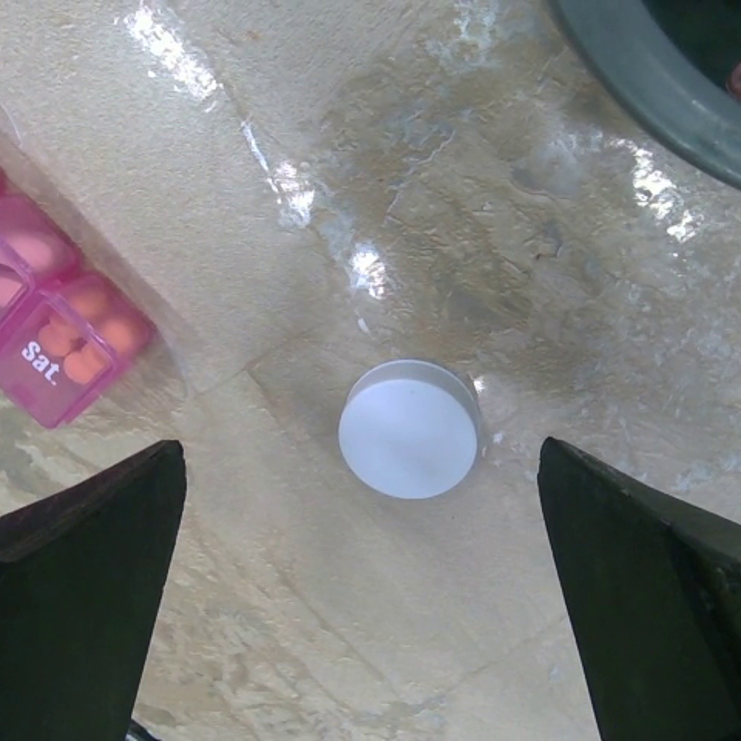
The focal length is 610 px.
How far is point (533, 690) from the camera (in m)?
0.218
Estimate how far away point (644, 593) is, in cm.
9.2
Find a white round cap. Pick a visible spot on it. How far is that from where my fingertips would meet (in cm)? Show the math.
Where the fingertips would meet: pixel (359, 453), depth ≈ 14.9 cm
White round cap: pixel (409, 423), depth ≈ 16.5 cm
Forward = object depth − fingertip depth = 16.5 − 14.9 = 1.6 cm
Right of the fingertips ≈ 1.3 cm
Down from the fingertips ≈ -0.6 cm
Straight-line distance = √(forward² + right² + down²) = √(1.6² + 1.3² + (-0.6)²) = 2.1 cm
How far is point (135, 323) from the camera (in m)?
0.173
